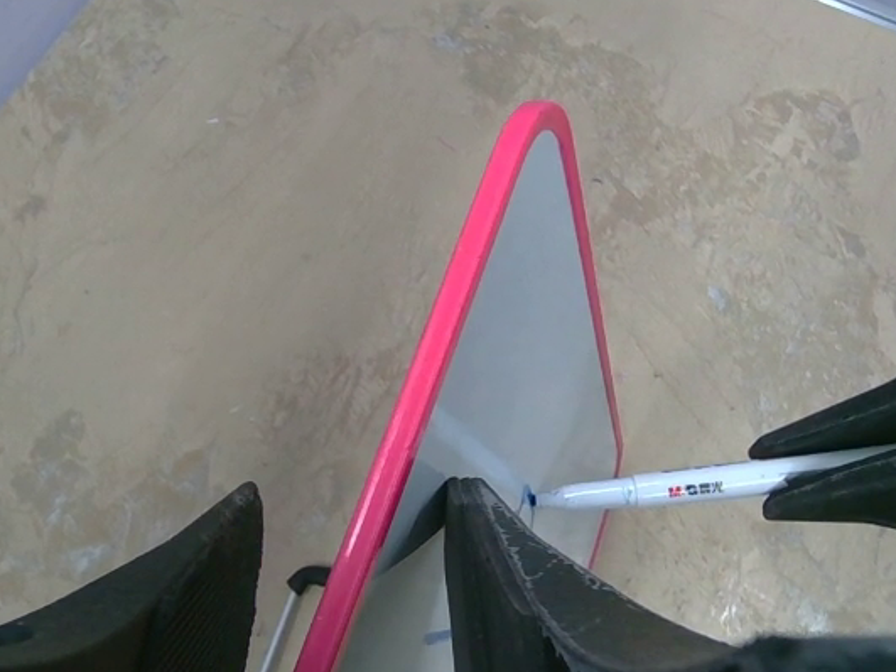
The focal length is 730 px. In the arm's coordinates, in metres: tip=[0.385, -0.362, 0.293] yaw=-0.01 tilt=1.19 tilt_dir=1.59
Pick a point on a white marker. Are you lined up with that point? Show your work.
White marker: at (736, 480)
Spot straight below the gripper: (363, 491)
Error right in the picture ≈ 0.098 m
Error up in the picture ≈ 0.013 m
Picture right, in the arm's axes = (cos(yaw), sin(yaw)) = (cos(-0.01), sin(-0.01)) = (1.000, -0.010)
Picture up, in the arm's axes = (-sin(yaw), cos(yaw)) = (0.010, 1.000)
Move = error right * picture right + error up * picture up = 0.098 * (1.000, -0.010) + 0.013 * (0.010, 1.000) = (0.098, 0.012) m
Target = tip + move = (0.385, -0.362) + (0.098, 0.012) = (0.483, -0.350) m
Length of the move = sqrt(0.098^2 + 0.012^2) = 0.099 m
Lined up (within 0.02 m)? 0.099 >= 0.02, so no
